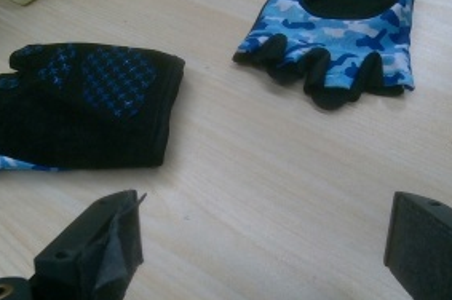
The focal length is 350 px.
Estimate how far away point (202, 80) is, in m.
0.189
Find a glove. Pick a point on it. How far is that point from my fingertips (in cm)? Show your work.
Where the fingertips would meet: at (258, 206), depth: about 11.2 cm
Glove: at (331, 39), depth: about 18.1 cm
Ahead = object depth - fingertip depth = 18.1 - 11.2 = 6.9 cm
Right of the fingertips: about 4.4 cm
Down from the fingertips: about -8.4 cm
Total distance = sqrt(ahead^2 + right^2 + down^2) = sqrt(6.9^2 + 4.4^2 + (-8.4)^2) = 11.7 cm
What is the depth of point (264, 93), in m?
0.180
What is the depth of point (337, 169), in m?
0.154
